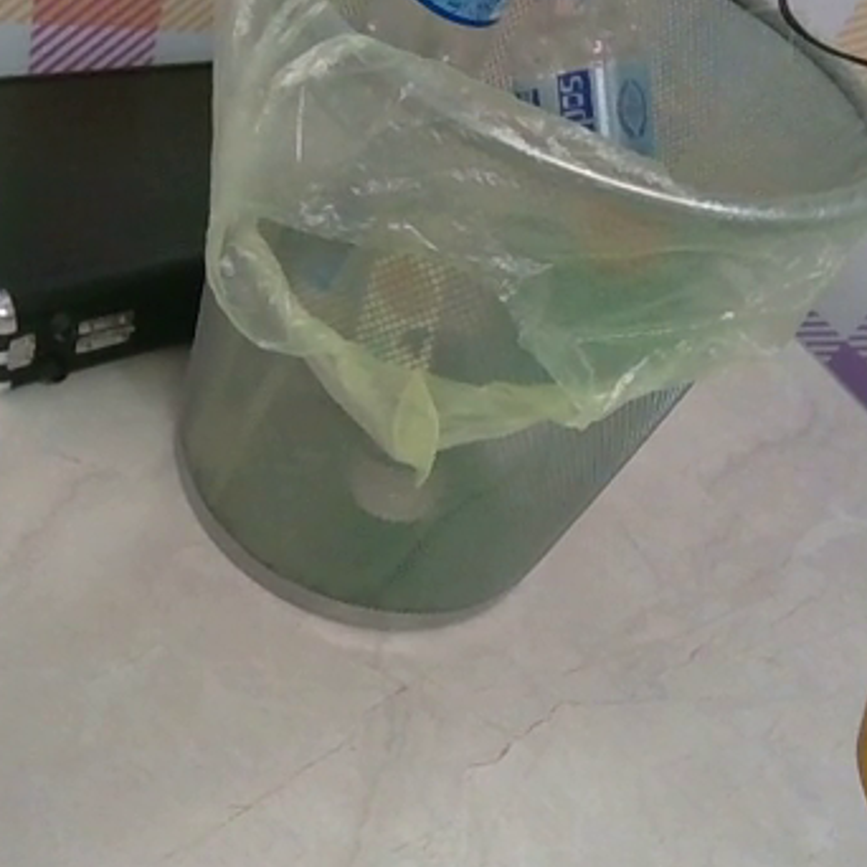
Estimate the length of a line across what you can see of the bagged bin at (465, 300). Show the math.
True size ~ 20.3 cm
Edge pixels: (210, 221), (832, 273)
Size in pixels = sqrt((832 - 210)**2 + (273 - 221)**2) = 624 px
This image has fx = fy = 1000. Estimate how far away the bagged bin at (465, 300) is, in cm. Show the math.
Distance = focal length * true size / size in pixels = 1000 * 20.3 / 624 = 32.5 cm
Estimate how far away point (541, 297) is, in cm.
31.0
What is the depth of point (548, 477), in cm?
39.4
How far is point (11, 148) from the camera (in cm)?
56.6
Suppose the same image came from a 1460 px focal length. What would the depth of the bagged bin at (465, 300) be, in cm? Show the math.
Distance = focal length * true size / size in pixels = 1460 * 20.3 / 624 = 47.5 cm
